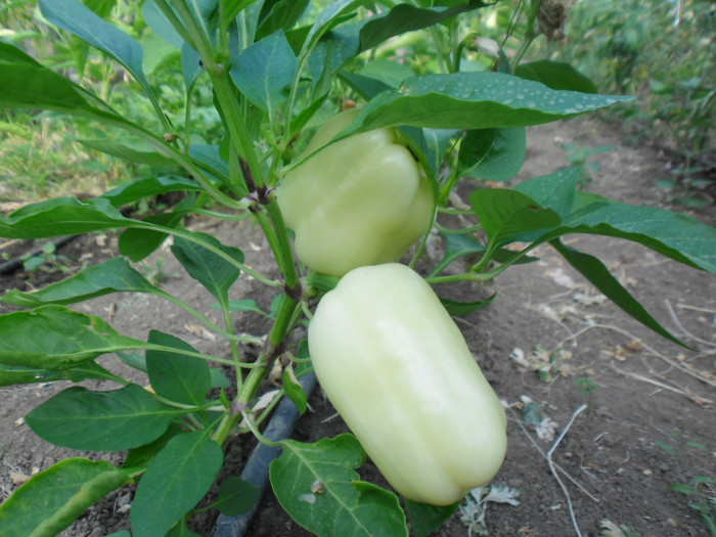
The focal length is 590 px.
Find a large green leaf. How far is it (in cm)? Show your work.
Pixel: (475, 102)
Edge pixels: (362, 108), (628, 98)
Size in pixels = √((628 - 362)² + (108 - 98)²) = 266 px
Actual size ≈ 10.1 cm
Depth = focal length × actual size / size in pixels = 590 × 10.1 / 266 = 22.4 cm
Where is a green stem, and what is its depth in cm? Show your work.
Pixel: (259, 368)
Edge pixels: (220, 444), (296, 300)
Size in pixels = √((296 - 220)² + (444 - 300)²) = 163 px
Actual size ≈ 8.8 cm
Depth = focal length × actual size / size in pixels = 590 × 8.8 / 163 = 31.9 cm
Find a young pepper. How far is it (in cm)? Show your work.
Pixel: (408, 384)
Edge pixels: (345, 275), (467, 490)
Size in pixels = √((467 - 345)² + (490 - 275)²) = 247 px
Actual size ≈ 10.1 cm
Depth = focal length × actual size / size in pixels = 590 × 10.1 / 247 = 24.1 cm
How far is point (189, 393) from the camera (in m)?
0.316
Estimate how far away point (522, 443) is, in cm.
44.3
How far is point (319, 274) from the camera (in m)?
0.294
